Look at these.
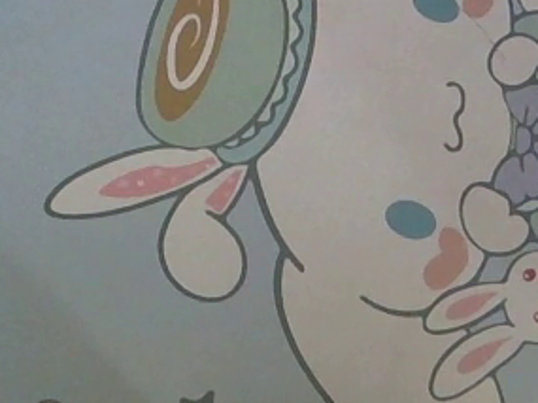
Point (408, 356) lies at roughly 0.11 metres from the camera.
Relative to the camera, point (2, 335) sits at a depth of 0.09 metres.
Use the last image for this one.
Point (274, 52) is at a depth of 0.11 metres.
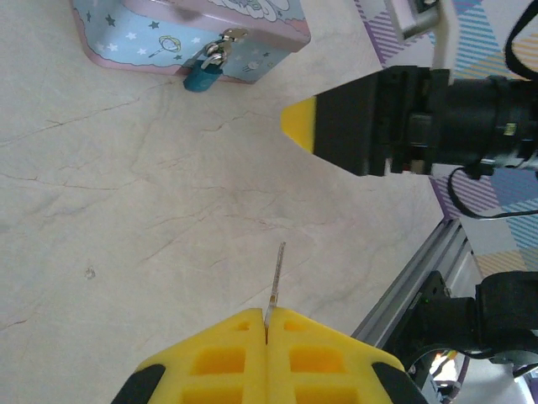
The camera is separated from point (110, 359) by 0.18 metres.
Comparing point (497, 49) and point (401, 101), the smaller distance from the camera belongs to point (401, 101).
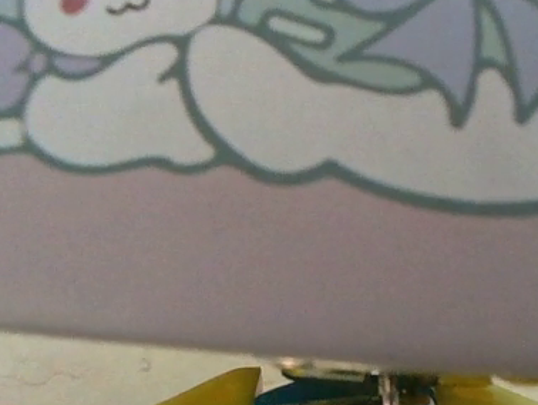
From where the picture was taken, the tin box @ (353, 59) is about 0.06 metres away.
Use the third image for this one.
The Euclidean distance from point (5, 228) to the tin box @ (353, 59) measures 0.04 metres.
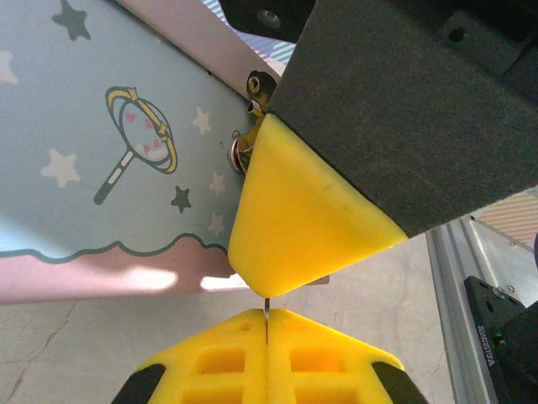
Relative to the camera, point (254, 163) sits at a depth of 0.07 metres.
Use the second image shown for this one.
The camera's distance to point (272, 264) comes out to 0.29 metres.
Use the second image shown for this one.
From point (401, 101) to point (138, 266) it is 0.19 metres.
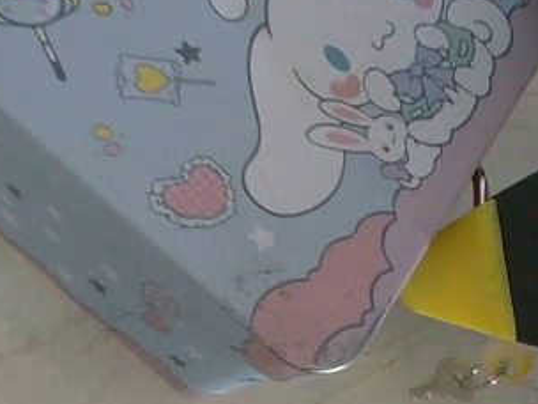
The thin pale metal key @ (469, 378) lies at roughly 0.26 metres from the camera.
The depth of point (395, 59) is 0.19 metres.
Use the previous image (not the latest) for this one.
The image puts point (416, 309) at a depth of 0.30 metres.
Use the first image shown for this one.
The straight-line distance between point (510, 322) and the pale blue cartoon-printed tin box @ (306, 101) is 0.05 metres.
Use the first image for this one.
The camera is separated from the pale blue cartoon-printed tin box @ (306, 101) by 0.11 metres.
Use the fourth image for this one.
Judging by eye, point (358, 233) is 0.06 metres from the camera.
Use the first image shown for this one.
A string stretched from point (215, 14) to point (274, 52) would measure 0.01 metres.
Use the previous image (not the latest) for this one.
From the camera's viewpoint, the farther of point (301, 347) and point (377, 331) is point (377, 331).
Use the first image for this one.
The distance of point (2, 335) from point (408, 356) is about 0.05 metres.
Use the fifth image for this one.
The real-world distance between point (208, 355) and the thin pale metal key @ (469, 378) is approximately 0.12 metres.
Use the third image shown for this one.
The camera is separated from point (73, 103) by 0.07 metres.
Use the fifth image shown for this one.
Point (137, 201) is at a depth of 0.14 metres.
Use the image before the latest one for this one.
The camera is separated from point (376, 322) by 0.27 metres.
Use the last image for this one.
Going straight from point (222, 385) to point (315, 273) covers 0.05 metres.
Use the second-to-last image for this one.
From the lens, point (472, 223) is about 0.53 metres away.
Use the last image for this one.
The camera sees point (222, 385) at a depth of 0.18 metres.
